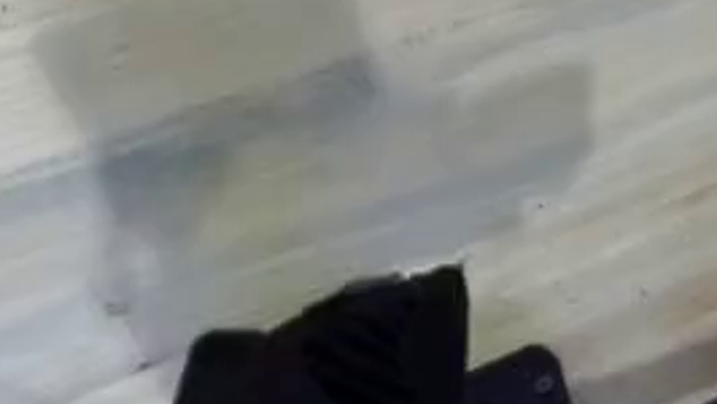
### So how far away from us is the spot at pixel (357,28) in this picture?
Around 0.382 meters

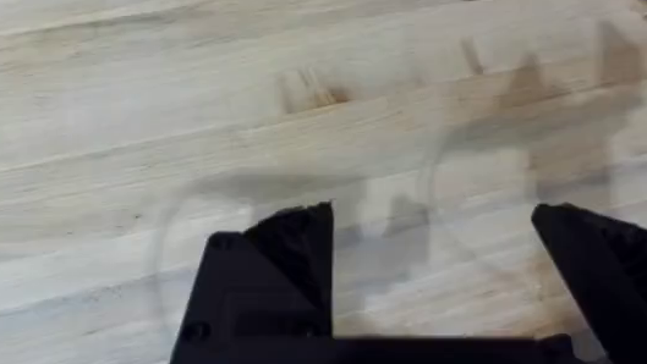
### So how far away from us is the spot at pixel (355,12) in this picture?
Around 0.509 meters

